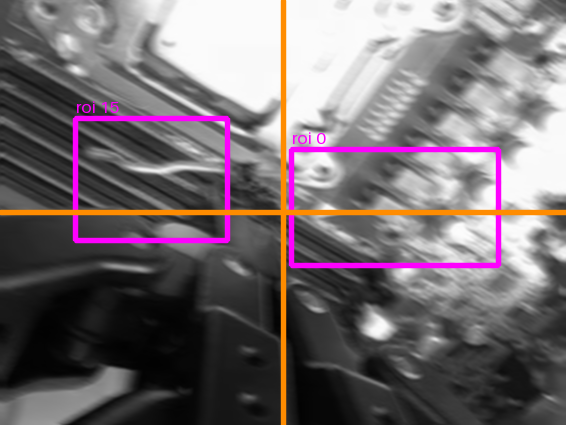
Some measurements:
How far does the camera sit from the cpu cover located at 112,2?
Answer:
7.0 in.
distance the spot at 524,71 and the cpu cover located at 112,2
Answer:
4.5 in.
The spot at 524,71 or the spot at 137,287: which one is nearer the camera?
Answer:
The spot at 137,287.
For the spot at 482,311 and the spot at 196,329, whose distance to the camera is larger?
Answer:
The spot at 482,311.
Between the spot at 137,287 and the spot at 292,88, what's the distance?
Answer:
4.0 in.
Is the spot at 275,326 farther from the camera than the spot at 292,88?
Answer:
No.
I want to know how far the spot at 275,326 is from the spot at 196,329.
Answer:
1.0 in.
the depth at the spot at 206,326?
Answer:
3.8 in.
